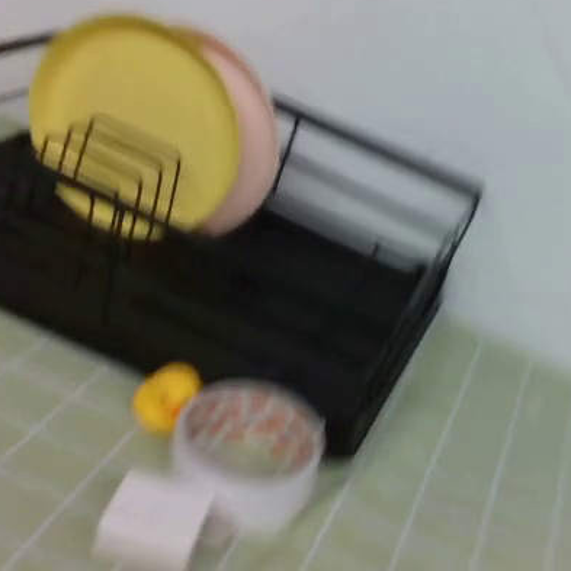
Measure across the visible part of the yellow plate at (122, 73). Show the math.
True span ≈ 18.1 cm
Opposite edges: (42, 62), (238, 163)
Span in the image = √((238 − 42)² + (163 − 62)²) = 220 px
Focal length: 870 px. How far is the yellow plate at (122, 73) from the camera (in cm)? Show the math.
Depth = focal length × true span ÷ span in the image = 870 × 18.1 ÷ 220 = 71.6 cm
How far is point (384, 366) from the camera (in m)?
0.624
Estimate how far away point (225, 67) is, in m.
0.691
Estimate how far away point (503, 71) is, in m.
0.685
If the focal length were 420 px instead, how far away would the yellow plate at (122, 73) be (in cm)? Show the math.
Depth = focal length × true span ÷ span in the image = 420 × 18.1 ÷ 220 = 34.6 cm
